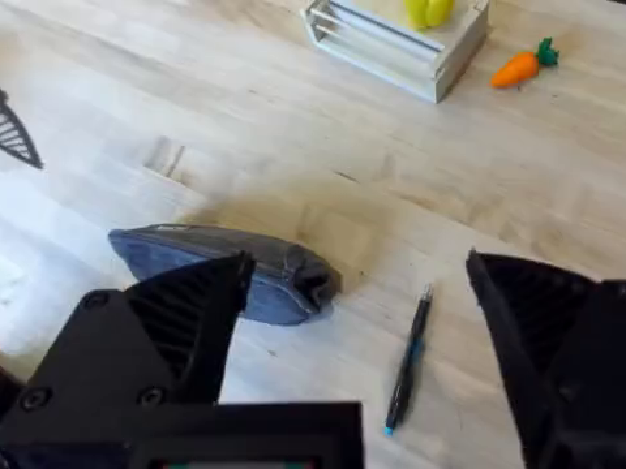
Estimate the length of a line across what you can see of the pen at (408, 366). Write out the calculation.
True span ≈ 14.9 cm
Edges: (392, 433), (428, 286)
Span in the image = √((428 − 392)² + (433 − 286)²) = 151 px
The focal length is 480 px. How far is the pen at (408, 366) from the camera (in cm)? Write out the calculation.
Distance from the camera = focal length × true span ÷ span in the image = 480 × 14.9 ÷ 151 = 47.4 cm
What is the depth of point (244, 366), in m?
0.514
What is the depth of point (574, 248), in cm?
49.4
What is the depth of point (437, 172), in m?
0.547
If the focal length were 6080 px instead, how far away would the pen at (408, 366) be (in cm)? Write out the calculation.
Distance from the camera = focal length × true span ÷ span in the image = 6080 × 14.9 ÷ 151 = 599.9 cm
